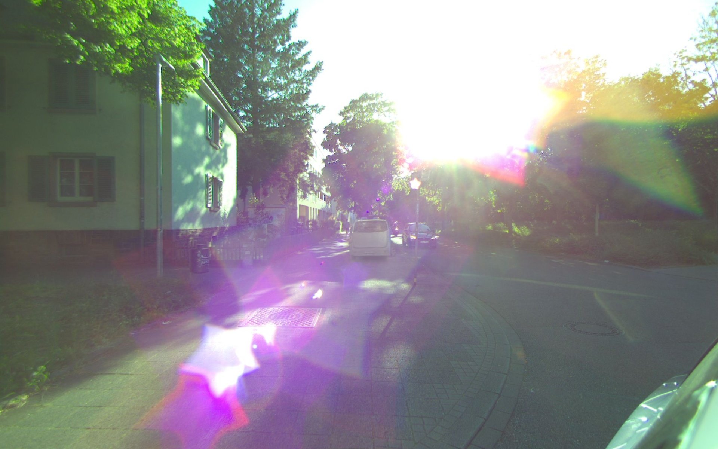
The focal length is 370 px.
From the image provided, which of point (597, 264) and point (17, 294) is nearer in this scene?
point (17, 294)

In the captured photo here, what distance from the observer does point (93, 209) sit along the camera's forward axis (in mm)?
11504

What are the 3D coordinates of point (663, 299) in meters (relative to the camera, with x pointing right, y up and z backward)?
(5.81, -1.44, -6.96)

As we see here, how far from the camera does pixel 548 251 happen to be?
18.4 metres

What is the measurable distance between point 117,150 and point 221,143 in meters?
6.56

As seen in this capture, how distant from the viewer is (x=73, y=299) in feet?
20.7

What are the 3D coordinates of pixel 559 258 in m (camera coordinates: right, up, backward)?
(8.43, -1.51, -15.23)

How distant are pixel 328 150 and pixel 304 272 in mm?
15731

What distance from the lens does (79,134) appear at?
11.4m

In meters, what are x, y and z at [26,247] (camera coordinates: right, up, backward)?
(-9.91, -0.78, -11.24)

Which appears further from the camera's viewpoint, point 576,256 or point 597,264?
point 576,256

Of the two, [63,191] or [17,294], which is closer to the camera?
[17,294]

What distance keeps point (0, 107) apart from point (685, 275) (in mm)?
20493

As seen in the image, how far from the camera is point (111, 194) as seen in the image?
11.5 m

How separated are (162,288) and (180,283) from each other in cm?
40

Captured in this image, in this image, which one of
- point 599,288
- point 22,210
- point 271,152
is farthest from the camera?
point 271,152

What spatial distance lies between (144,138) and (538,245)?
19.0m

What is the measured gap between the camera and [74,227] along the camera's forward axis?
11.4 metres

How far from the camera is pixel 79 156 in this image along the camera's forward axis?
1143cm

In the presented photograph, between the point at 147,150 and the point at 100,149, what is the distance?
136cm

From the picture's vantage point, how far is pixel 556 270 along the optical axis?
1122cm

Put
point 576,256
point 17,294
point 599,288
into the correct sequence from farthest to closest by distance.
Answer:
point 576,256 → point 599,288 → point 17,294

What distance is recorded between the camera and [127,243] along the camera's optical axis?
1159 cm
